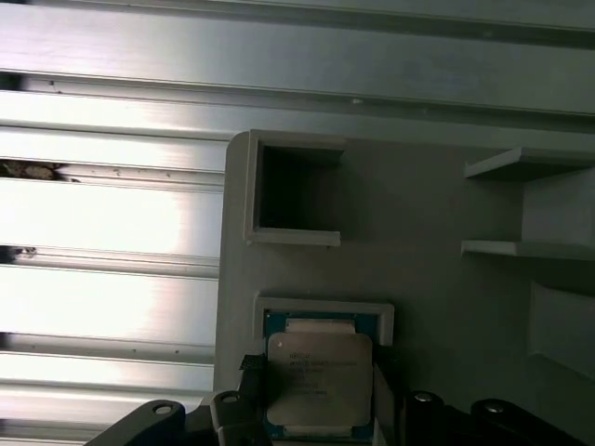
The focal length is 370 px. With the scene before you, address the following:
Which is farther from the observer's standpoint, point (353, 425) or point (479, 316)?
point (479, 316)

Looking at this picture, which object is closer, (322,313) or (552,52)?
(322,313)

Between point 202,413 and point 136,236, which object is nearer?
point 202,413

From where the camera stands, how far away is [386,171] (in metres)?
0.164

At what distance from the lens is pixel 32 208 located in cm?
16.8

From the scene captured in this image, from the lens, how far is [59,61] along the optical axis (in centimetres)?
16.7

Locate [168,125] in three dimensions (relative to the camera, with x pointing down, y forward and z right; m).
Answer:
(-0.047, 0.168, -0.059)

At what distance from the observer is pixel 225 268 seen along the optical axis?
16.3cm

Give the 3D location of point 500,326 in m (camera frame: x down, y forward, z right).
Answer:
(0.045, 0.165, 0.092)

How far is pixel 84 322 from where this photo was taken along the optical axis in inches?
6.62

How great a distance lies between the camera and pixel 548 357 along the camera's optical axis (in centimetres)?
15.7

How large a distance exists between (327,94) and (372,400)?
133 millimetres

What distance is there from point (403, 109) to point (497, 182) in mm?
54

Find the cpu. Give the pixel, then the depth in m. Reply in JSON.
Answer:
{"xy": [318, 373], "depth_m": 0.144}

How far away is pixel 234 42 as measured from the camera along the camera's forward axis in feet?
0.551

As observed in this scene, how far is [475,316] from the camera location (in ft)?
0.541

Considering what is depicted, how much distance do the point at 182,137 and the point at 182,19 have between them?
54mm

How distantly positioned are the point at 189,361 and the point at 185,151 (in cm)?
9.7
